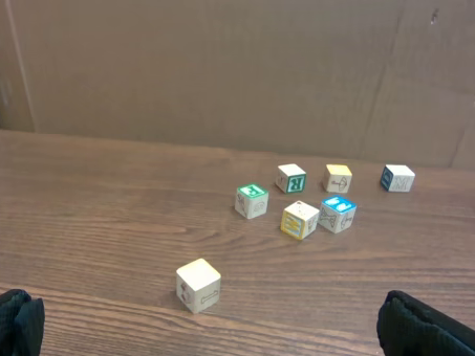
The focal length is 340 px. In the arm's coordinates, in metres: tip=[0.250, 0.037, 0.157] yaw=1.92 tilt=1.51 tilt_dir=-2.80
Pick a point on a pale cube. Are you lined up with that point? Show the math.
Pale cube: at (199, 277)
Where the gripper would land if lowered vertically: below the image
Gap right in the image ≈ 0.008 m
Gap up in the image ≈ 0.153 m
Image right, in the arm's axes = (cos(yaw), sin(yaw)) = (cos(1.92), sin(1.92)) = (-0.342, 0.940)
Image up, in the arm's axes = (-sin(yaw), cos(yaw)) = (-0.940, -0.342)
Move = gap right · image right + gap up · image up = 0.008 · (-0.342, 0.940) + 0.153 · (-0.940, -0.342) = (-0.147, -0.045) m
Target = tip + move = (0.250, 0.037) + (-0.147, -0.045) = (0.103, -0.008) m
Length of the move = √((-0.147)² + (-0.045)²) = 0.154 m
Lined up (within 0.02 m)? 0.154 ≥ 0.02, so no
